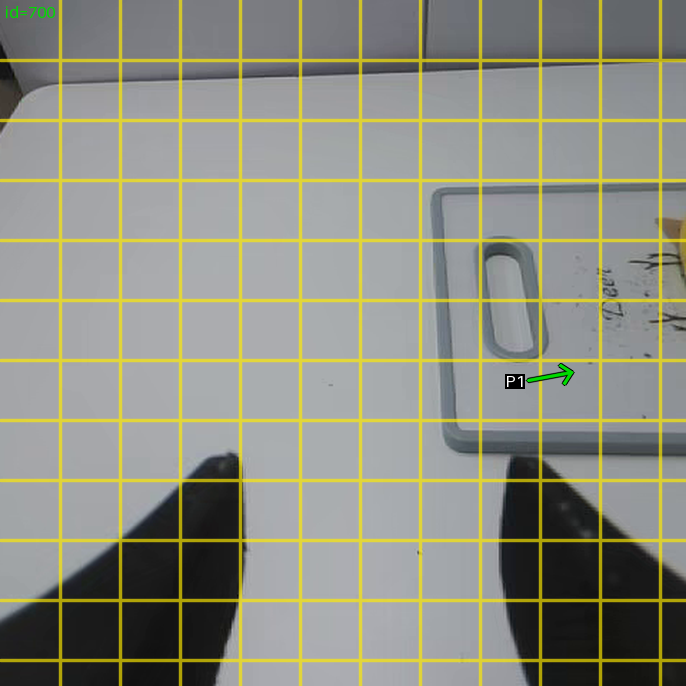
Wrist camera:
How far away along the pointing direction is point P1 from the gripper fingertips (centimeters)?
Around 28.9 centimeters.
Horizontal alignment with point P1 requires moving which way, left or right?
Right.
